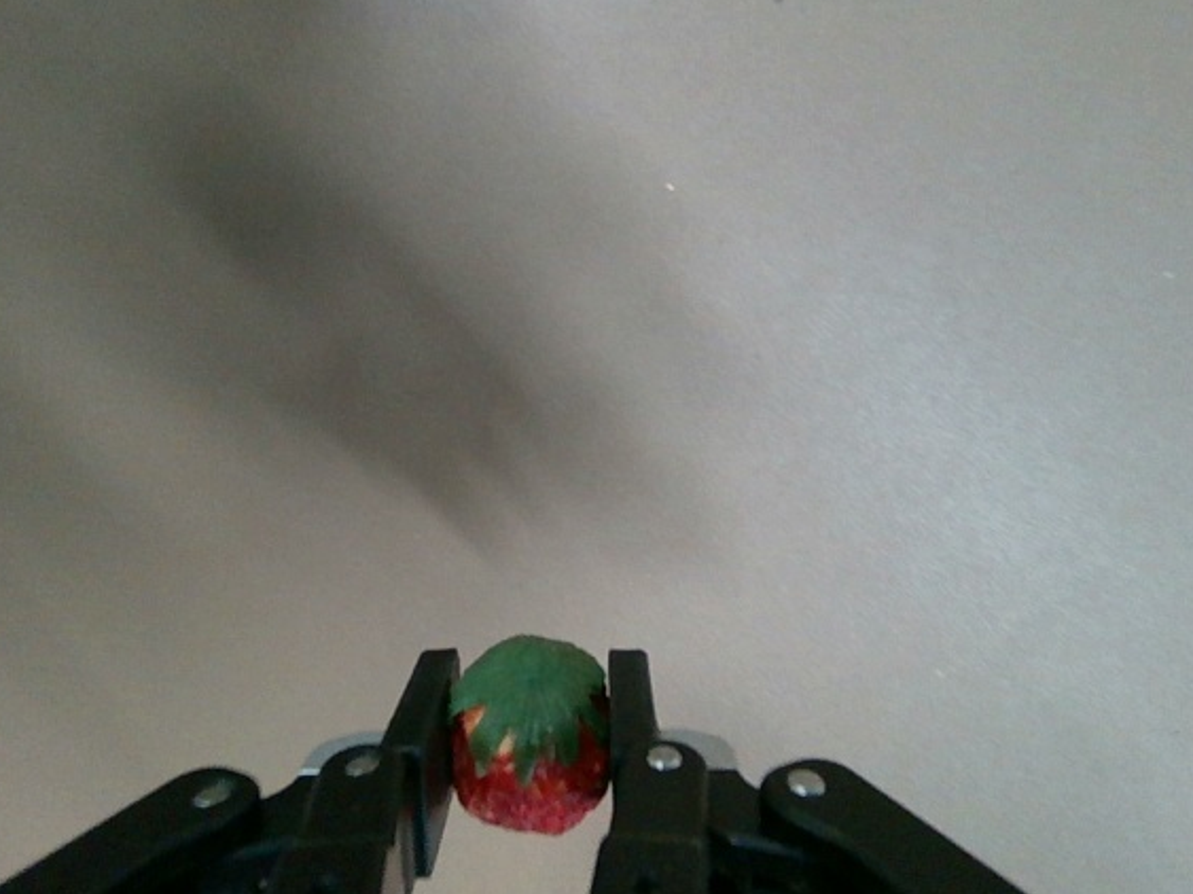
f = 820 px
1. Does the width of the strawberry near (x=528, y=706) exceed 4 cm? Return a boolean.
False
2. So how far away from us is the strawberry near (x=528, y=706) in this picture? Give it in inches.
5.2 in
